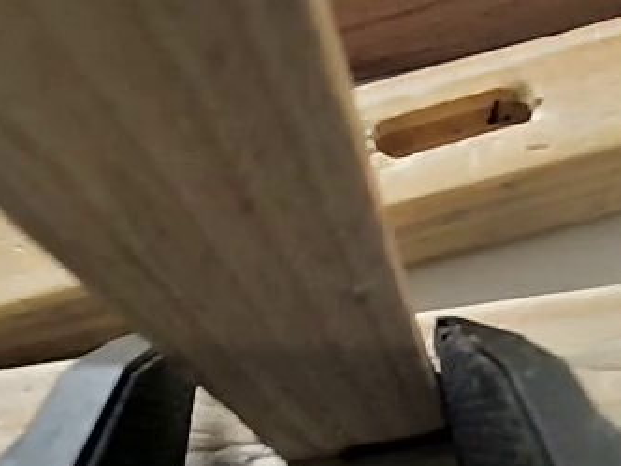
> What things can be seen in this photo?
Several pieces of light wood, one with a slot cut in it, and two dark gripper fingers.
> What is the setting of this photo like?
It's a close-up among wooden pieces, with a darker brown wooden surface at the top and a patch of plain grey on the right.
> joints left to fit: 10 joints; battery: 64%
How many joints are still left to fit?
10 joints
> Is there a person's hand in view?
No, there is no hand in view.
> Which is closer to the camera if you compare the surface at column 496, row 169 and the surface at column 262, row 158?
The surface at column 262, row 158, I think.
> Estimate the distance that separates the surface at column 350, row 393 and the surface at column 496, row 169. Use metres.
0.059 metres
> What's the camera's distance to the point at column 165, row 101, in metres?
About 0.048 metres from the camera.
